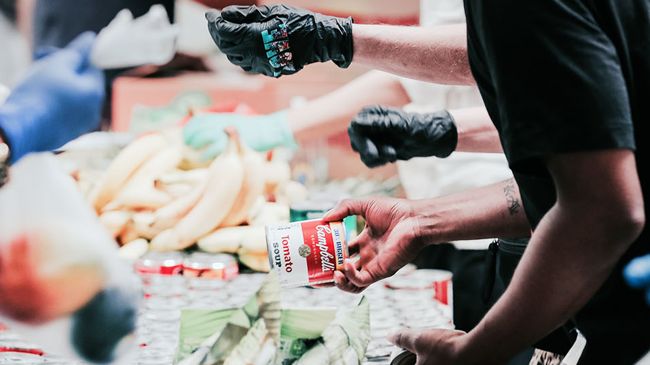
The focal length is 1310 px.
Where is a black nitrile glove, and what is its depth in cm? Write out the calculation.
Location: (280, 38)
Edge pixels: (210, 32), (353, 43)
Apparent size = sqrt((353 - 210)**2 + (43 - 32)**2) = 143 px
True size ~ 20.0 cm
Distance from the camera = focal length * true size / apparent size = 1310 * 20.0 / 143 = 183.2 cm
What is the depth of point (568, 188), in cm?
136.2
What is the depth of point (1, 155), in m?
1.266
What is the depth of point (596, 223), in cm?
136.7
